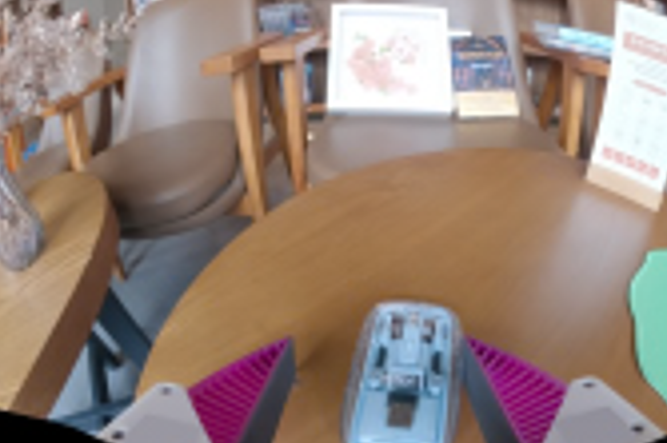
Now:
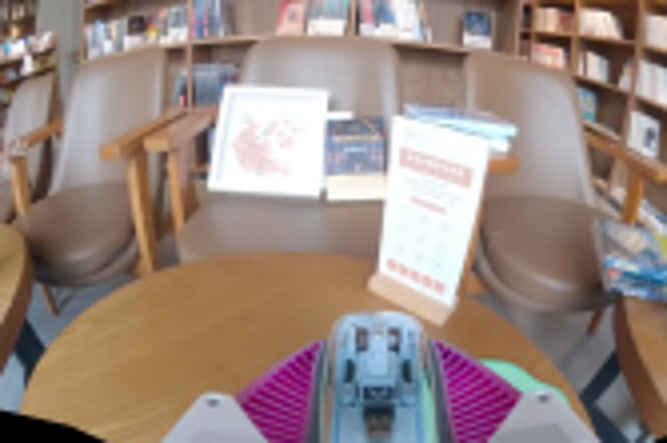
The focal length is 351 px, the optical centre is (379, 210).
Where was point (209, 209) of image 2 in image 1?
[330, 130]
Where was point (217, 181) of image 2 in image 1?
[336, 100]
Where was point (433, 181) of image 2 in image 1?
[655, 64]
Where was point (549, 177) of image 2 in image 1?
hidden
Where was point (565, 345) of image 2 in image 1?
hidden
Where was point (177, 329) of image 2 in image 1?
[401, 231]
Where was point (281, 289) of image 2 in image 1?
[501, 180]
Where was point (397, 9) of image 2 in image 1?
out of view
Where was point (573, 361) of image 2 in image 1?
out of view
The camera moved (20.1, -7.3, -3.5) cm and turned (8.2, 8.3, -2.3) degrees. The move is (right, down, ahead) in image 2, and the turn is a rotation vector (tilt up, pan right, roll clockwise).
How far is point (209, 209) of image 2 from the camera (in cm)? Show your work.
Same point in image 1: (330, 130)
Lens distortion: too large to triangulate
Estimated depth: about 76.4 cm
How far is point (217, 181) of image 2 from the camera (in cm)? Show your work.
Same point in image 1: (336, 100)
Lens distortion: too large to triangulate
Estimated depth: about 81.4 cm
